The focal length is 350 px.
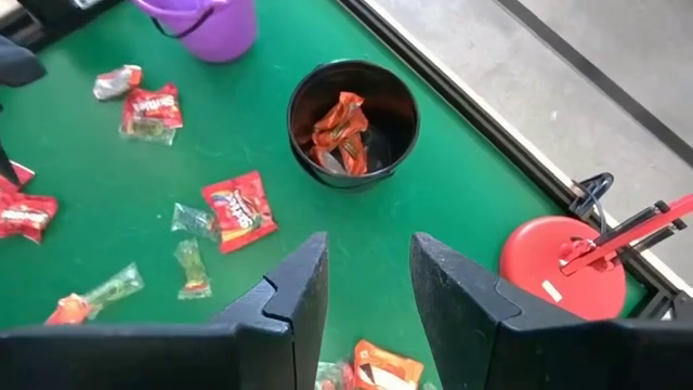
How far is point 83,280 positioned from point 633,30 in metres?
2.185

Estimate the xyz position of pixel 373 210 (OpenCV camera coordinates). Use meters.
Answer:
(0.040, 0.025, 0.478)

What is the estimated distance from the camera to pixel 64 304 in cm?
42.9

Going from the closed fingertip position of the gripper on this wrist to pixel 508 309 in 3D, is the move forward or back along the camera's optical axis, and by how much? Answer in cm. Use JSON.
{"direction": "back", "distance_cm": 4.6}

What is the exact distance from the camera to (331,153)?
0.487 m

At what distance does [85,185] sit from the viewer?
19.10 inches

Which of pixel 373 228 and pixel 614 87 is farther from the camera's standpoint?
pixel 614 87

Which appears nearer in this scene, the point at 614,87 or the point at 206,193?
the point at 206,193

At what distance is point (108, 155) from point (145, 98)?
0.097m

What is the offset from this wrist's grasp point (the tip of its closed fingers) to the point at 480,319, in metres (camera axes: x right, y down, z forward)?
(0.015, 0.005, -0.045)

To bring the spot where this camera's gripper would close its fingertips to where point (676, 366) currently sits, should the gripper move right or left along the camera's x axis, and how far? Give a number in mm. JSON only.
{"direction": "right", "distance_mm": 24}

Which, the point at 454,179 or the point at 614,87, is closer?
the point at 454,179

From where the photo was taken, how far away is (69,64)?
0.540 metres

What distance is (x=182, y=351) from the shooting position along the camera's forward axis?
0.113ft

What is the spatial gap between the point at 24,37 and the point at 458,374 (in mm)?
745

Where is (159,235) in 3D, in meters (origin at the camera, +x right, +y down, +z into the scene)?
(-0.244, 0.057, 0.465)

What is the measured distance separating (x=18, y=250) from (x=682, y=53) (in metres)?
2.333

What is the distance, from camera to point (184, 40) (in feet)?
1.564

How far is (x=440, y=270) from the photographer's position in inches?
3.19

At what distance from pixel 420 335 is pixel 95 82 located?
591 mm

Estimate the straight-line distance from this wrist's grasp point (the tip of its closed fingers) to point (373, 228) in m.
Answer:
0.364

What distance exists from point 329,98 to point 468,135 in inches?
8.28

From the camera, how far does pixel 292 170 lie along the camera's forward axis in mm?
493

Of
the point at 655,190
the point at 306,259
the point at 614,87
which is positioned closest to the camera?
the point at 306,259

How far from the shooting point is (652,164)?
1401mm

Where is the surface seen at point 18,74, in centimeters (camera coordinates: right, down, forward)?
(-28.7, -10.4, 30.9)

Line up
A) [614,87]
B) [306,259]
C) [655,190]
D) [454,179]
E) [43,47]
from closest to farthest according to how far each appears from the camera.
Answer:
[306,259] → [454,179] → [43,47] → [655,190] → [614,87]
